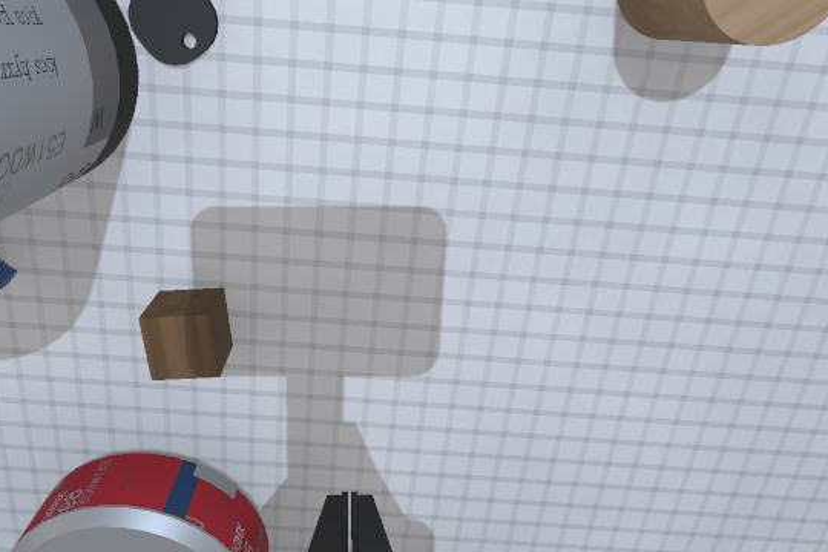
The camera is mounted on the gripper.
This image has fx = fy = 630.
[request] How far would my fingertips travel in a straight line to get to the block located at (186, 333)? Roughly is fine. Reply in plain English.
[reply] From the fingertips, the distance to the block located at (186, 333) comes to 8 centimeters.
[request] distance left right from fingers to the point at (23, 57)? Roughly is fine. Reply in plain English.
[reply] Lining my fingers up with the point at (23, 57) takes a sideways move of 6 centimeters left.
[request] how far should the hand go to the side and up or down to be in front of the point at (672, 514)
Roughly is fine. Reply in plain English.
[reply] Aiming the tool tip at the point at (672, 514) without moving forward requires 12 centimeters right and 8 centimeters down.
[request] How far forward, along the gripper's axis, is the point at (23, 57) from the tips of the jaws? Roughly is fine. Reply in plain English.
[reply] Along the gripper's pointing direction, the point at (23, 57) lies ahead of the fingertips by 2 centimeters.
[request] How far must I translate sideways so my jaws align with the point at (37, 462)? Roughly is fine. Reply in plain English.
[reply] The lateral shift required before the jaws line up with the point at (37, 462) is 11 centimeters left.
[request] how far away is the point at (672, 514) from the camera in this shot
Roughly is fine. Reply in plain English.
[reply] The point at (672, 514) is at a depth of 23 centimeters.
[request] From the tips of the fingers, how far forward along the approach axis is the point at (37, 462)? Roughly is fine. Reply in plain English.
[reply] In the pointing direction, the distance still to close between the jaws and the point at (37, 462) is 8 centimeters.
